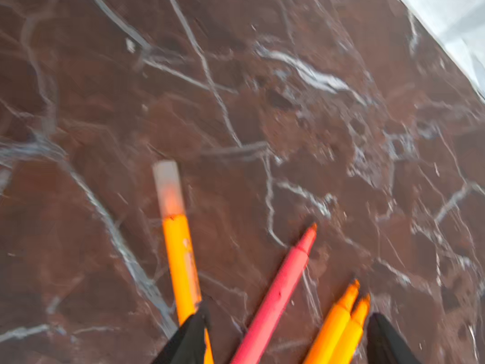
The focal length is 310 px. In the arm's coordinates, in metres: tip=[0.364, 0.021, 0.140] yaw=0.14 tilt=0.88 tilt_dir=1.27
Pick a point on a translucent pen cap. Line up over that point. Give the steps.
Translucent pen cap: at (166, 184)
Going straight down, the gripper lands at: (197, 295)
Offset right in the image ≈ -0.025 m
Offset up in the image ≈ 0.065 m
Image right, in the arm's axes = (cos(yaw), sin(yaw)) = (cos(0.14), sin(0.14)) = (0.990, 0.140)
Image up, in the arm's axes = (-sin(yaw), cos(yaw)) = (-0.140, 0.990)
Move = offset right · image right + offset up · image up = -0.025 · (0.990, 0.140) + 0.065 · (-0.140, 0.990) = (-0.034, 0.061) m
Goal = tip + move = (0.364, 0.021) + (-0.034, 0.061) = (0.330, 0.082) m
Length of the move = √((-0.034)² + 0.061²) = 0.070 m
Lined up before the move (within 0.02 m)? 0.070 ≥ 0.02, so no
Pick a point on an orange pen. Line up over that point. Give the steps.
Orange pen: at (182, 263)
Going straight down, the gripper lands at: (197, 295)
Offset right in the image ≈ -0.011 m
Offset up in the image ≈ 0.018 m
Image right, in the arm's axes = (cos(yaw), sin(yaw)) = (cos(0.14), sin(0.14)) = (0.990, 0.140)
Image up, in the arm's axes = (-sin(yaw), cos(yaw)) = (-0.140, 0.990)
Move = offset right · image right + offset up · image up = -0.011 · (0.990, 0.140) + 0.018 · (-0.140, 0.990) = (-0.013, 0.016) m
Goal = tip + move = (0.364, 0.021) + (-0.013, 0.016) = (0.351, 0.037) m
Length of the move = √((-0.013)² + 0.016²) = 0.021 m
Lined up before the move (within 0.02 m)? 0.021 ≥ 0.02, so no
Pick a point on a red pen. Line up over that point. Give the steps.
Red pen: at (272, 311)
Going straight down, the gripper lands at: (197, 295)
Offset right in the image ≈ 0.052 m
Offset up in the image ≈ -0.012 m
Image right, in the arm's axes = (cos(yaw), sin(yaw)) = (cos(0.14), sin(0.14)) = (0.990, 0.140)
Image up, in the arm's axes = (-sin(yaw), cos(yaw)) = (-0.140, 0.990)
Move = offset right · image right + offset up · image up = 0.052 · (0.990, 0.140) + (-0.012) · (-0.140, 0.990) = (0.053, -0.005) m
Goal = tip + move = (0.364, 0.021) + (0.053, -0.005) = (0.417, 0.016) m
Length of the move = √(0.053² + (-0.005)²) = 0.053 m
Lined up before the move (within 0.02 m)? 0.053 ≥ 0.02, so no
